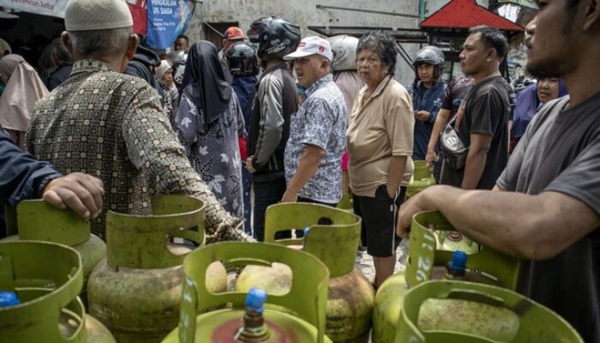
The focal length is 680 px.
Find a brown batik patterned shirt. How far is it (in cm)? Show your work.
Position in the image: (119, 145)
Endpoints: (52, 92), (244, 239)
Span in pixels = sqrt((244 - 52)^2 + (239 - 92)^2) = 242 px
Actual span: about 86.6 cm
Distance from the camera = focal length * actual span / span in pixels = 680 * 86.6 / 242 = 243.3 cm
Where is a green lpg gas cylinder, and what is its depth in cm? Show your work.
Position in the image: (420, 178)
Endpoints: (407, 198), (426, 162)
Span in pixels = sqrt((426 - 407)^2 + (198 - 162)^2) = 41 px
Actual span: about 26.5 cm
Distance from the camera = focal length * actual span / span in pixels = 680 * 26.5 / 41 = 439.5 cm
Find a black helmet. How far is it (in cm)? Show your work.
Position in the image: (273, 37)
Endpoints: (246, 33), (299, 40)
Span in pixels = sqrt((299 - 246)^2 + (40 - 33)^2) = 53 px
Actual span: about 29.7 cm
Distance from the camera = focal length * actual span / span in pixels = 680 * 29.7 / 53 = 381.1 cm
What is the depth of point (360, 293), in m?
2.078
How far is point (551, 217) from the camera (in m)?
1.922
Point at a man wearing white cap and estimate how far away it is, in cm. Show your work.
Position in the image: (315, 129)
Endpoints: (315, 201), (316, 38)
Span in pixels = sqrt((316 - 315)^2 + (201 - 38)^2) = 163 px
Actual span: about 85.0 cm
Distance from the camera = focal length * actual span / span in pixels = 680 * 85.0 / 163 = 354.6 cm
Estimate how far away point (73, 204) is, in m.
2.076
